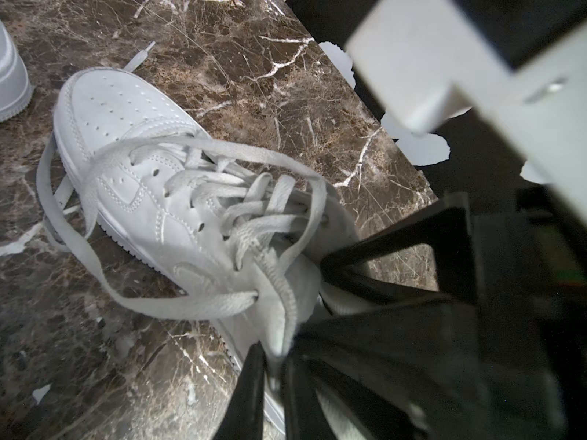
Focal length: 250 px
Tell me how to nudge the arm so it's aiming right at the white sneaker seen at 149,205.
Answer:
Left: 6.4 cm, then up: 3.2 cm
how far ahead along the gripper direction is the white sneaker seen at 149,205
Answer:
5.7 cm
